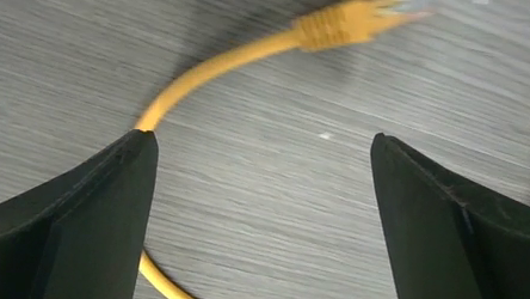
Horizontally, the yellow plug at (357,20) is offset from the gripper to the right.
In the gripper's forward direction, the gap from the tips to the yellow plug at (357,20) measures 0.028 m.
